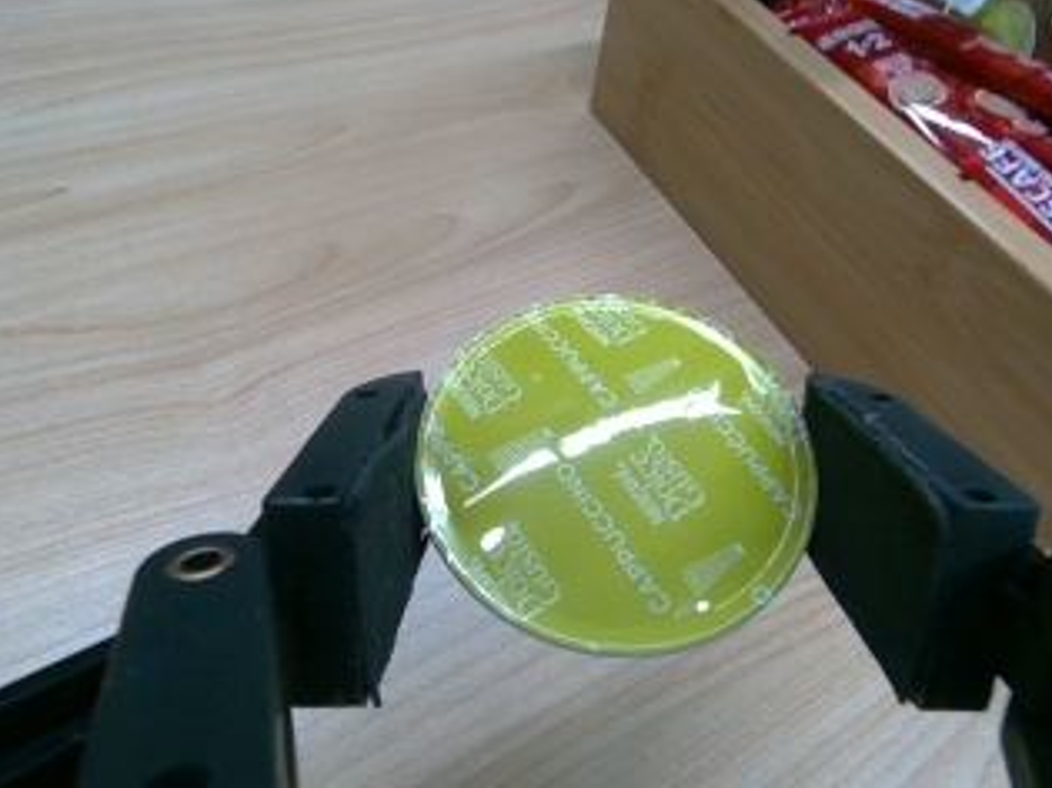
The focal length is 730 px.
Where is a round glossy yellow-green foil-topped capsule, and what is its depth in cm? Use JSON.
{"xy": [616, 469], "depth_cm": 8.2}
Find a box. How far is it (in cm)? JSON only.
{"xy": [923, 298], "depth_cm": 18.9}
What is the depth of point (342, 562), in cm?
6.8
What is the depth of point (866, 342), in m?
0.210
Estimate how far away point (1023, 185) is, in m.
0.178
